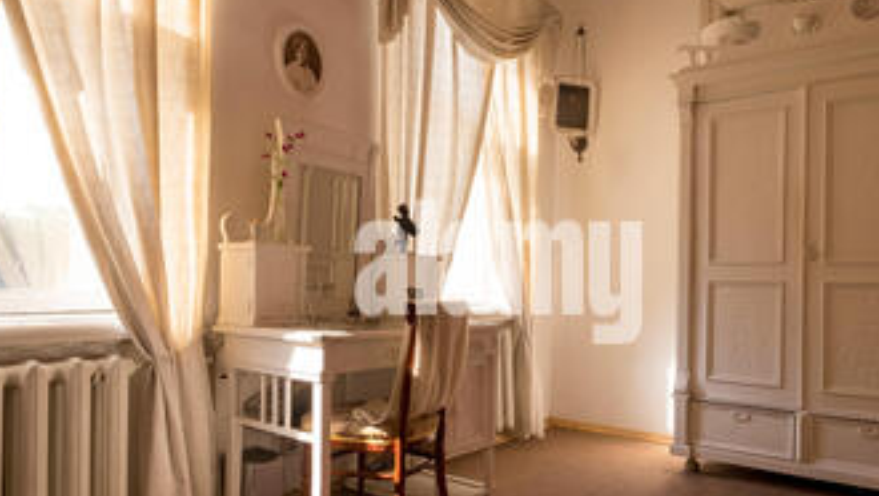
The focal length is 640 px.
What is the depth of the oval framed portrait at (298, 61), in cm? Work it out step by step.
Edges: (298, 26), (304, 96)
Actual size ≈ 31.6 cm
Apparent size = √((304 − 298)² + (96 − 26)²) = 70 px
Distance = focal length × actual size / apparent size = 640 × 31.6 / 70 = 288.9 cm
